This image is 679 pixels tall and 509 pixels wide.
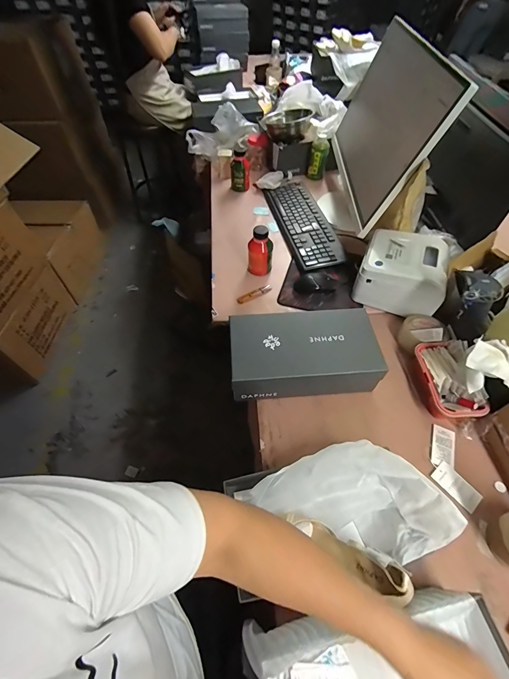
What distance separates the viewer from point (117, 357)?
5.149ft

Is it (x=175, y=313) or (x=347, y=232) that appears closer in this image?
(x=347, y=232)

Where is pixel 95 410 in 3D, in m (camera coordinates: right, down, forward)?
(-0.703, 0.314, 1.373)

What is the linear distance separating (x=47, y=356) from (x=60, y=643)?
60.11 inches

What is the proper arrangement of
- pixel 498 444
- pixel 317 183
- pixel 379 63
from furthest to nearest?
pixel 317 183 → pixel 379 63 → pixel 498 444

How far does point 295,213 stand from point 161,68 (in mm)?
1278

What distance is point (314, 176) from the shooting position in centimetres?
116.5

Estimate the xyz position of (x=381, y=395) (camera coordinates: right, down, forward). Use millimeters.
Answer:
(270, 120, 662)

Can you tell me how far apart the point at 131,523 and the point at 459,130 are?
105.4cm

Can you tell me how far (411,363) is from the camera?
0.727m

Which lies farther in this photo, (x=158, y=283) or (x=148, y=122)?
(x=148, y=122)

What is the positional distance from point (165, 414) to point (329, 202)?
111.3 centimetres

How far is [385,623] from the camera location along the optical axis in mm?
298

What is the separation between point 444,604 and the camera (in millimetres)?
395

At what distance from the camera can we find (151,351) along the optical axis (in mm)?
1646

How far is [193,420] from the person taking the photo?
141.6 cm

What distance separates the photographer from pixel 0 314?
114.4cm

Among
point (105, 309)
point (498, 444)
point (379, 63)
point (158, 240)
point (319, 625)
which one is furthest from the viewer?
point (158, 240)

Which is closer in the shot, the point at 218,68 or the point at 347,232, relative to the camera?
the point at 347,232

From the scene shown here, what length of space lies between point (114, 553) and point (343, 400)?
536 millimetres

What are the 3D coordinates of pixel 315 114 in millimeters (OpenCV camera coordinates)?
(245, -903, 1248)

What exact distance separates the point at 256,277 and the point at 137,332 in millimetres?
1031

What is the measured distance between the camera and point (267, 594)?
31.6 cm
